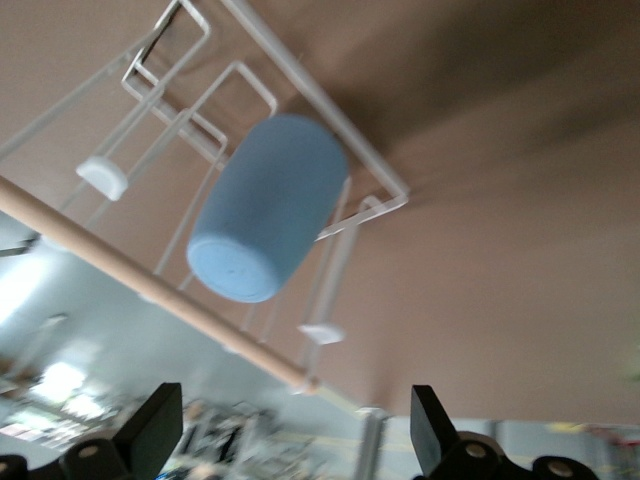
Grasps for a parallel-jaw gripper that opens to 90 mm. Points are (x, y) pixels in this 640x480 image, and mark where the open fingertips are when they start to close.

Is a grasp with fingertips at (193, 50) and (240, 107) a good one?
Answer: No

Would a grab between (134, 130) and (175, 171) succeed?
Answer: Yes

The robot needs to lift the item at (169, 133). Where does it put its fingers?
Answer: [[133, 135], [172, 159]]

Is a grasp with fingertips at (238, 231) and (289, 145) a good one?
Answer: No

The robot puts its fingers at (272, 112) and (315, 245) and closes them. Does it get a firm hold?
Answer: No

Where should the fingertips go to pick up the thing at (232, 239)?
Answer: [[187, 223], [316, 258]]

